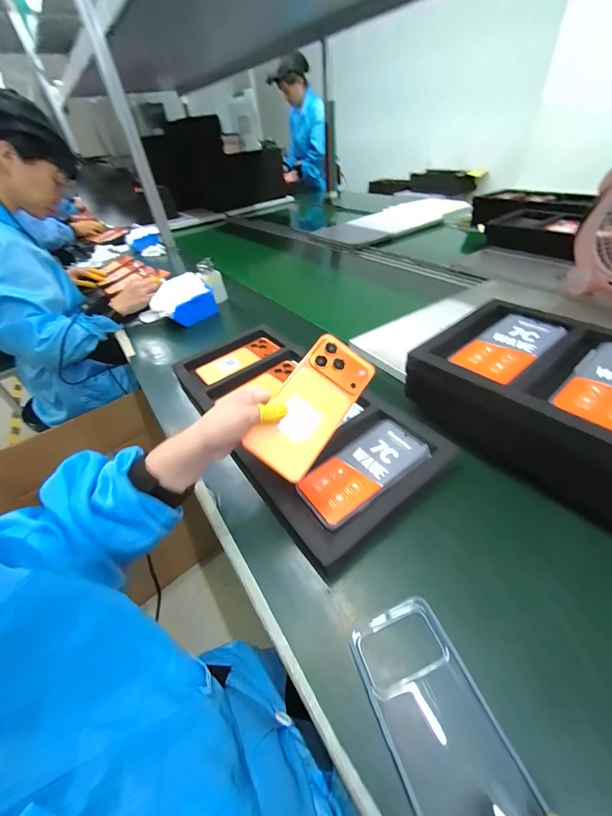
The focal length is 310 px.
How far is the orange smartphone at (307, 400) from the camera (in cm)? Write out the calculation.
Edge pixels: (348, 347), (266, 465)
Real size across the line of sight ≈ 16.0 cm
Apparent size = √((348 − 266)² + (465 − 347)²) = 144 px
Depth = focal length × real size / apparent size = 310 × 16.0 / 144 = 34.4 cm
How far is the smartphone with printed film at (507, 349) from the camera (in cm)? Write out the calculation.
Edge pixels: (448, 359), (566, 332)
Real size across the line of sight ≈ 15.9 cm
Apparent size = √((566 − 448)² + (359 − 332)²) = 121 px
Depth = focal length × real size / apparent size = 310 × 15.9 / 121 = 40.7 cm
